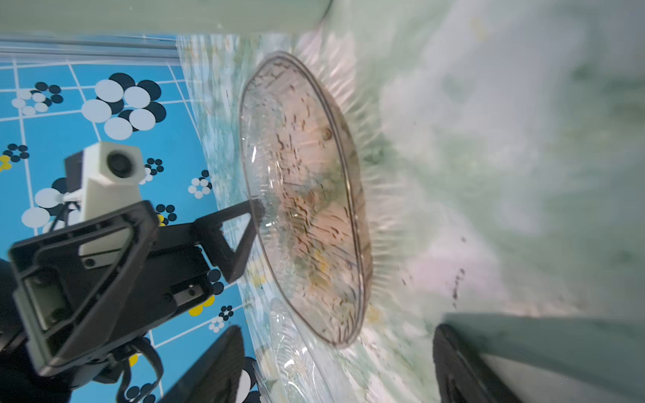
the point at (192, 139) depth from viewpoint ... 64cm.
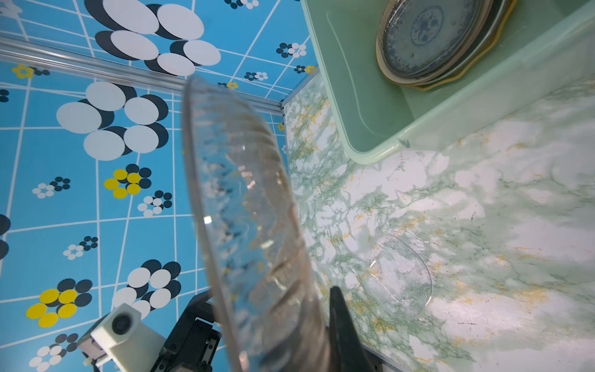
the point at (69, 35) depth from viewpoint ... 48cm.
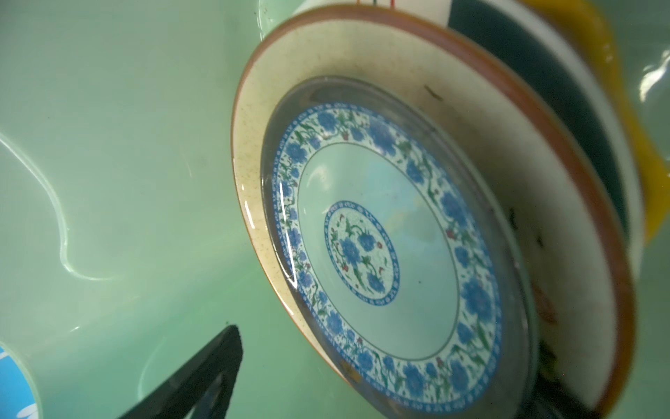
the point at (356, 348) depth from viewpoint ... 14cm.
